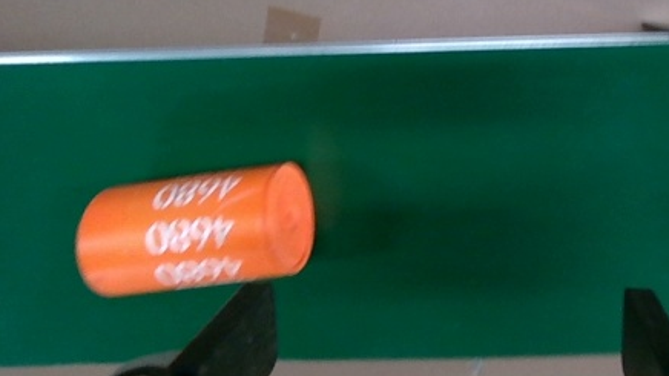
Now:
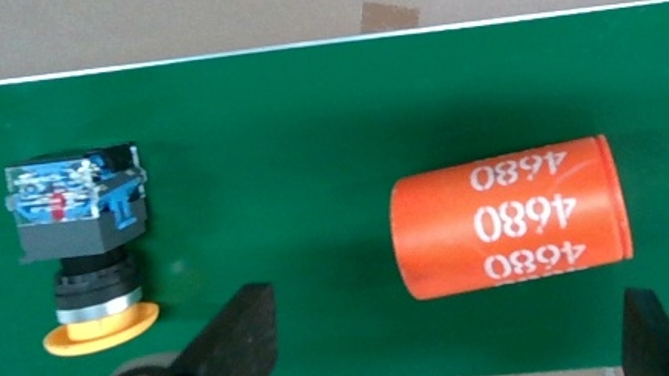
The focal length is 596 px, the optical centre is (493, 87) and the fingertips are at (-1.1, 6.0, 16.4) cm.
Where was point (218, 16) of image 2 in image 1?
[127, 7]
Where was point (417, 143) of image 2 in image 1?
[300, 149]
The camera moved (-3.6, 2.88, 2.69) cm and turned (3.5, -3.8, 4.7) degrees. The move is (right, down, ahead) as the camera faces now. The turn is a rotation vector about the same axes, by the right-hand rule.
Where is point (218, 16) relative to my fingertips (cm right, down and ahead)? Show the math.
Same point in image 1: (127, 7)
Lens distortion: small
With the camera's turn undone = (127, 7) rotated by (-3.5, 3.8, -4.7) degrees = (177, 73)
Parallax in y = 73 − 16 = 57 px
Pixels from centre = 73 − 87 = -14 px
Depth = (focal length × move down − pixels from centre × move ahead) / parallax = (596 × 2.88 − (-14) × 2.69) / 57 = (1716.48 − (-37.66)) / 57 = 1754.14 / 57 = 30.8 cm
Right of the camera = (x − centre x) × depth / focal length = (218 − 493) × 30.8 / 596 = -14.2 cm
Down from the camera = (y − centre y) × depth / focal length = (16 − 87) × 30.8 / 596 = -3.7 cm
From the fingertips = (right, down, depth) − fingertips = (-14.2, -3.7, 30.8) − (-1.1, 6.0, 16.4) = (-13.1, -9.7, 14.4) cm
Would closing now pinch that exact spot? no
